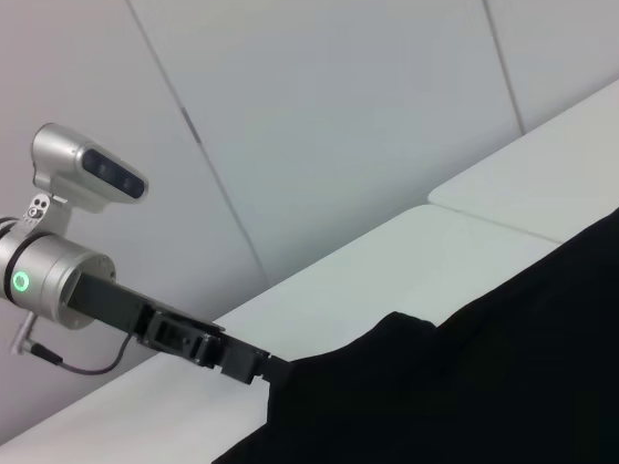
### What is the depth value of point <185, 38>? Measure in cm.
71.0

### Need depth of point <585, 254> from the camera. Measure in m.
0.565

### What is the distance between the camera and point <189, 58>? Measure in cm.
71.8

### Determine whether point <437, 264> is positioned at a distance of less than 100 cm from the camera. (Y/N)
Y

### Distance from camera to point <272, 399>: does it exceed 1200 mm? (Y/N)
N

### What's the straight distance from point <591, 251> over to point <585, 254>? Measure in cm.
0.6

